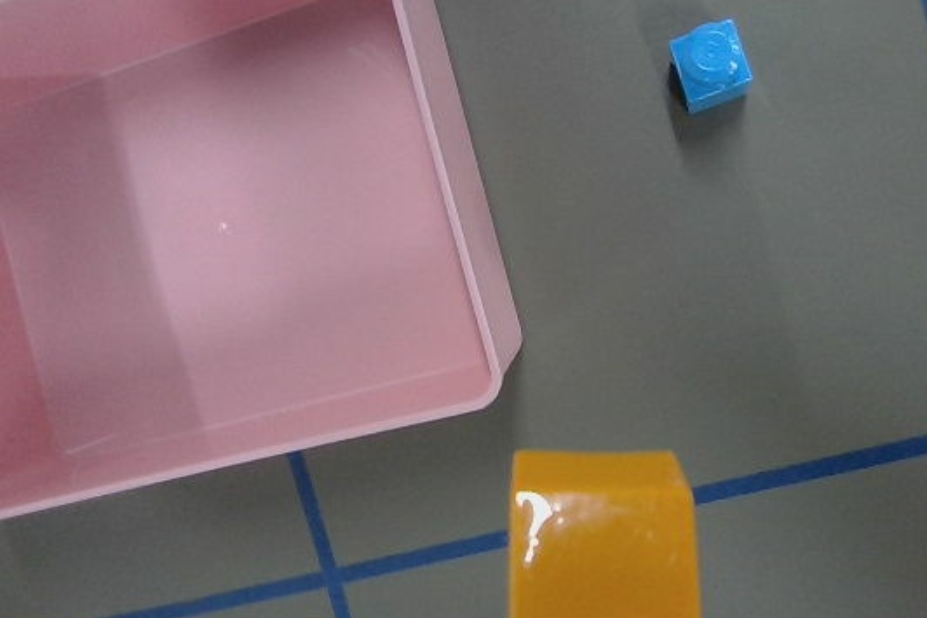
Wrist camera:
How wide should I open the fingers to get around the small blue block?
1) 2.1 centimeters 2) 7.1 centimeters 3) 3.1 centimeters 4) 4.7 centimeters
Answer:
3)
